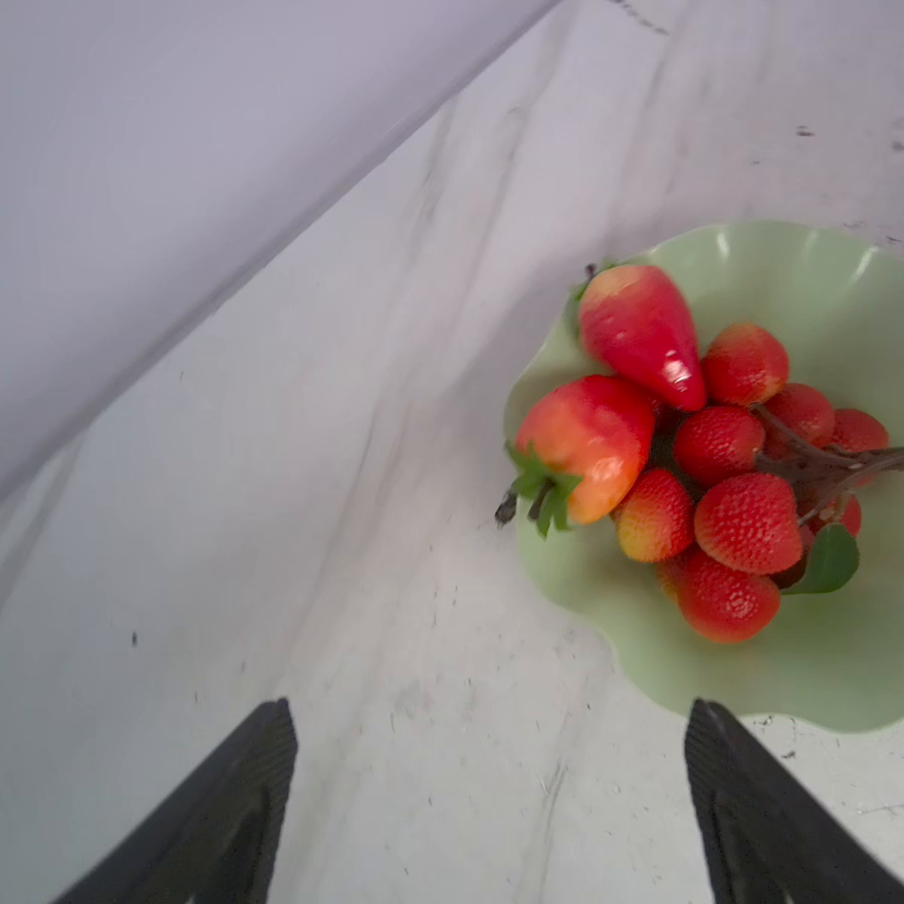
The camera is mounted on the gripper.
- With y measured downward from the top of the image, whose center has the lower y number, the orange-yellow fruit at 654,516 or the strawberry at 639,334?
- The strawberry.
- Scanning the photo from top to bottom, which of the strawberry at 639,334 or the orange-yellow fruit at 654,516 would you reach last?
- The orange-yellow fruit.
